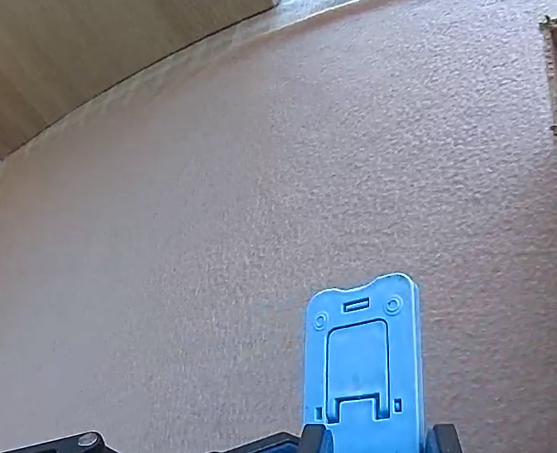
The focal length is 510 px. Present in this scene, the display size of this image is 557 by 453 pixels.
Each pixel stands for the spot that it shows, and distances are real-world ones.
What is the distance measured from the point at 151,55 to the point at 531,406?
497 millimetres

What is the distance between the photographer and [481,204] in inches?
8.67

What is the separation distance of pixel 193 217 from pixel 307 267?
0.110 metres

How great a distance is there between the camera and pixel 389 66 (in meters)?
0.306

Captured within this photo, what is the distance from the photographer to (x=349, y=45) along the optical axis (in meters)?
0.341

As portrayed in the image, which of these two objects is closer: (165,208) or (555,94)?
(555,94)

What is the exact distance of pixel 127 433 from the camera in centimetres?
28.0

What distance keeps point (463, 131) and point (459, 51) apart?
66 millimetres

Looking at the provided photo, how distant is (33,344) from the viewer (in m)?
0.398

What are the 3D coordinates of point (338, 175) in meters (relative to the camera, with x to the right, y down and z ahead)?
(0.033, -0.028, 0.280)

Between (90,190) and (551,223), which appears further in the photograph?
(90,190)

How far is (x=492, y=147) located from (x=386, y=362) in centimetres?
15.1

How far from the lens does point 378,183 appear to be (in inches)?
10.29

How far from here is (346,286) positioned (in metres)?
0.240

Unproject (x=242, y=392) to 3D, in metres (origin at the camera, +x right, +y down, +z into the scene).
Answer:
(-0.020, 0.081, 0.245)

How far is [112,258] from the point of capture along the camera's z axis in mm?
377

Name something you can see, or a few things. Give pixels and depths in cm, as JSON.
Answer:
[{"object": "blue stand", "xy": [367, 364], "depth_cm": 12.9}]

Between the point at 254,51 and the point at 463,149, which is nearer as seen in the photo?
the point at 463,149
